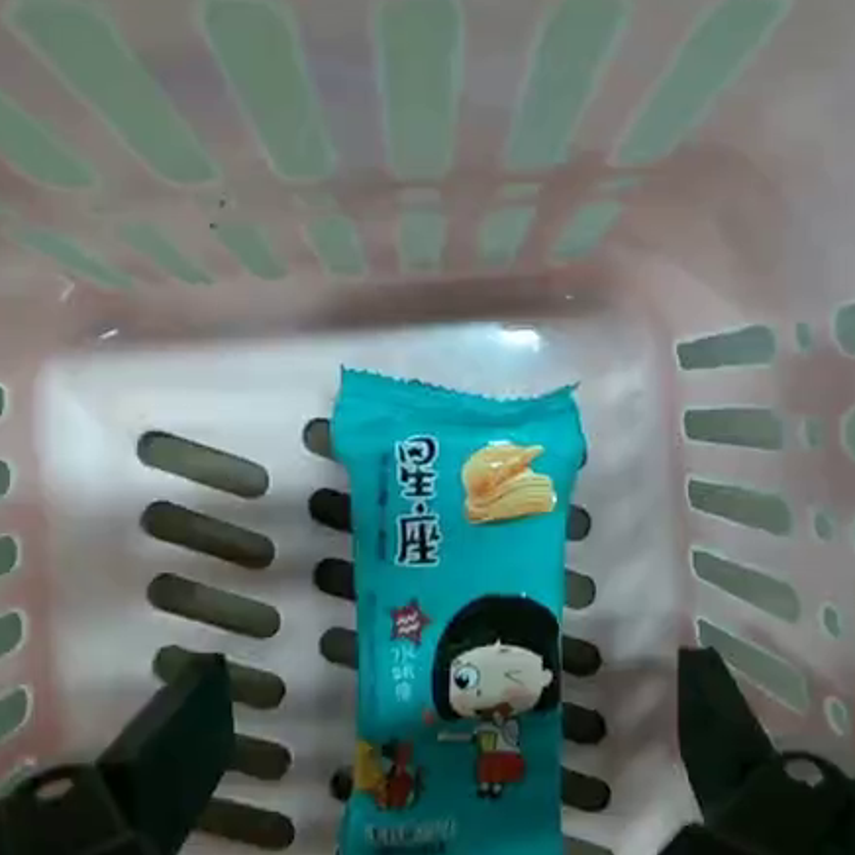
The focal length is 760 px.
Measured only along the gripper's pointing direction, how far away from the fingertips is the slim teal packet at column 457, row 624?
around 0.7 centimeters
